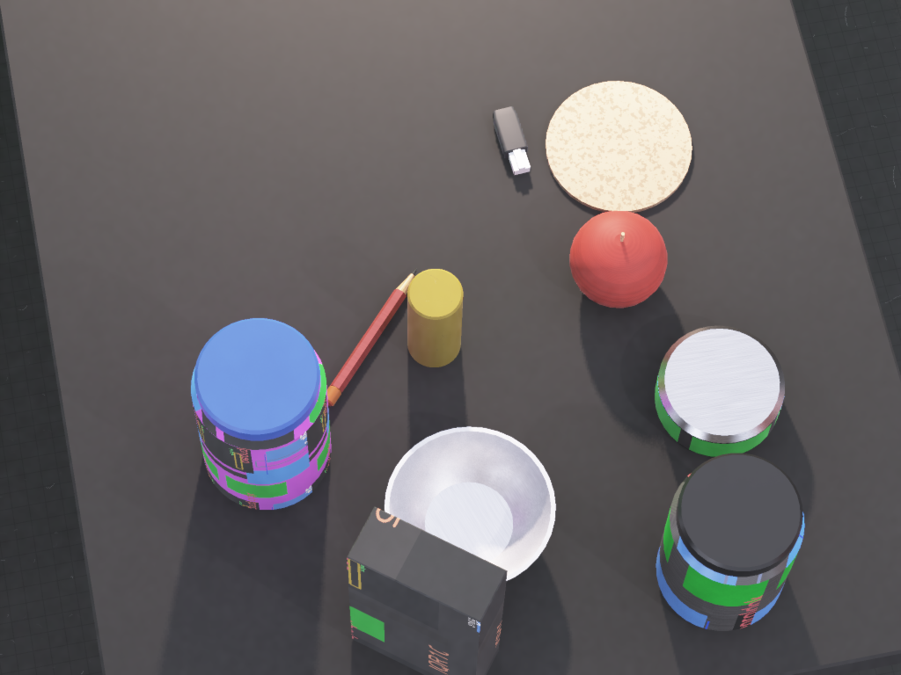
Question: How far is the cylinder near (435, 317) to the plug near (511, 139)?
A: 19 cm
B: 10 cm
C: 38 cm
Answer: A

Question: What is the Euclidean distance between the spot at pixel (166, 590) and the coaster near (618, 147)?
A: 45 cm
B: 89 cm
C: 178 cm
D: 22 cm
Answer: A

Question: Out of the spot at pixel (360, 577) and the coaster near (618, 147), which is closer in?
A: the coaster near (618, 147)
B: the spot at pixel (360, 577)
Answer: B

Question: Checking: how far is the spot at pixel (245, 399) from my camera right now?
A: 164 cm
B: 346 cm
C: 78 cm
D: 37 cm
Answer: A

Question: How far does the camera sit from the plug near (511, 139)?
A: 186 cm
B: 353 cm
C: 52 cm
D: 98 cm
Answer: A

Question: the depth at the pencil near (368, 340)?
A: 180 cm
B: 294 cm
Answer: A

